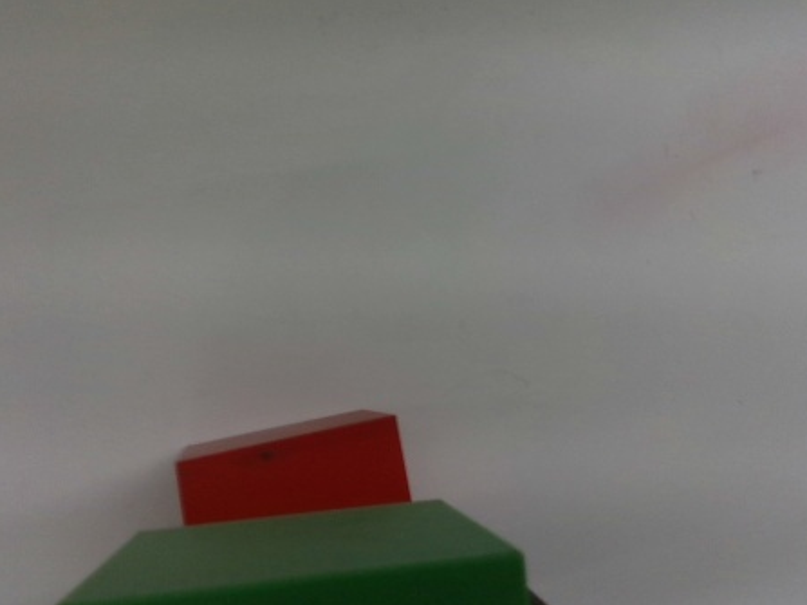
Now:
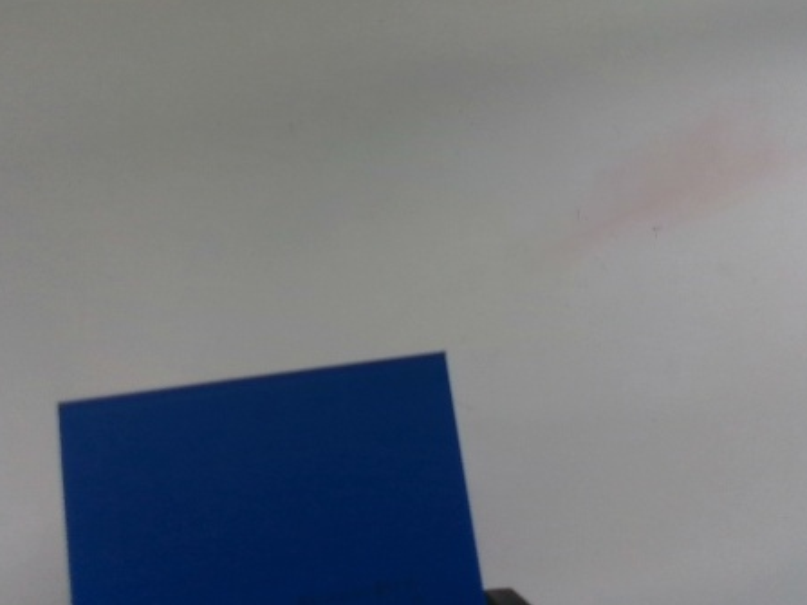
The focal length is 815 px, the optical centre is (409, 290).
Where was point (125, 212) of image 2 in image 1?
[52, 153]
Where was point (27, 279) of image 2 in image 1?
out of view
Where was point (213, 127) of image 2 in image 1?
[170, 41]
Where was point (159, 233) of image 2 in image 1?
[99, 183]
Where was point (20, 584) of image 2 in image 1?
out of view
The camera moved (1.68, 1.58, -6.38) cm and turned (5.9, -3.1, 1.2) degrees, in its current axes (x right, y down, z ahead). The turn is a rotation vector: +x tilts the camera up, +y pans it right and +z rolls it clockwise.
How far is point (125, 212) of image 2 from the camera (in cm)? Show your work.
In image 1: (52, 153)
Lens distortion: small
Without the rotation = (52, 153) rotated by (-5.9, 3.1, -1.2) degrees = (105, 247)
Parallax in y = 247 − 212 = 35 px
Pixels from centre = 247 − 290 = -43 px
Depth = (focal length × move down − pixels from centre × move ahead) ÷ parallax = (815 × 1.58 − (-43) × (-6.38)) ÷ 35 = (1287.7 − 274.34) ÷ 35 = 1013.36 ÷ 35 = 29.0 cm
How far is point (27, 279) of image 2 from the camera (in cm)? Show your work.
In image 1: out of view, so can't triangulate
Depth ≈ 29.2 cm
